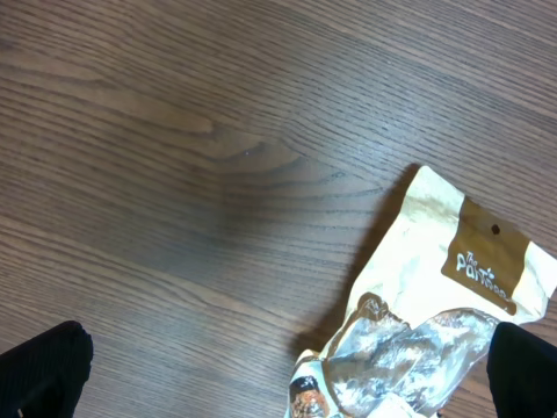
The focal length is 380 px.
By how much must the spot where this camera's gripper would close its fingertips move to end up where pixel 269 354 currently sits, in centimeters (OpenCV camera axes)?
(-0.7, 8.8, 21.9)

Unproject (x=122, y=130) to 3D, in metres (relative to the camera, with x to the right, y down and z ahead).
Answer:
(-0.114, -0.057, 0.277)

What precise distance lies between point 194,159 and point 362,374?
0.208m

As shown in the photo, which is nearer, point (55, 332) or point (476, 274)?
point (55, 332)

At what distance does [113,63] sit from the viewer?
26.7 centimetres

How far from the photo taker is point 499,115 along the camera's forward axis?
0.273 metres

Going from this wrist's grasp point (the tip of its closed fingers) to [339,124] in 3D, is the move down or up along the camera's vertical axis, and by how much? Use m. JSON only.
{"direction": "up", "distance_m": 0.095}

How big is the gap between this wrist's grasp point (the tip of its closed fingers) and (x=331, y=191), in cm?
20.0

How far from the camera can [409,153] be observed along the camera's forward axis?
0.917ft

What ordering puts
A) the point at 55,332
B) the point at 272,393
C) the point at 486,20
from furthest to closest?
the point at 272,393
the point at 486,20
the point at 55,332

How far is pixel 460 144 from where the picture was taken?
0.911 feet

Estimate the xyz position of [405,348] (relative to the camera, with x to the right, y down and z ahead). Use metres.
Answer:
(0.096, 0.105, 0.281)

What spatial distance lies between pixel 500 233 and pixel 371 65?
158 millimetres

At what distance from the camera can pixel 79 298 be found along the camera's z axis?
305mm

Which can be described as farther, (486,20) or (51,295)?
(51,295)

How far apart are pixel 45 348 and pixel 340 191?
23.2 centimetres

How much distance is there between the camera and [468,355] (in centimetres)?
28.3

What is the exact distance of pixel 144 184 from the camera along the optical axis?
0.285 meters

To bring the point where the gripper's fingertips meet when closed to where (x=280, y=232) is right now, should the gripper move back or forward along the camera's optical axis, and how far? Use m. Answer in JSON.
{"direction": "forward", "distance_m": 0.197}

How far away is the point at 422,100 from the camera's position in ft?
0.891

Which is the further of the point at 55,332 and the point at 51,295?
the point at 51,295

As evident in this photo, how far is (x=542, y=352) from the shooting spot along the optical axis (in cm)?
7.0

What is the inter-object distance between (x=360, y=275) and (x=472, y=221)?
0.301 ft

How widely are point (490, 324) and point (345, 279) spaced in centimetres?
11.1

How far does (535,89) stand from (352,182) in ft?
0.485

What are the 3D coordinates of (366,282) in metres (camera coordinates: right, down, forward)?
(0.064, 0.054, 0.276)

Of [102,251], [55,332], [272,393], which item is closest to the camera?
[55,332]
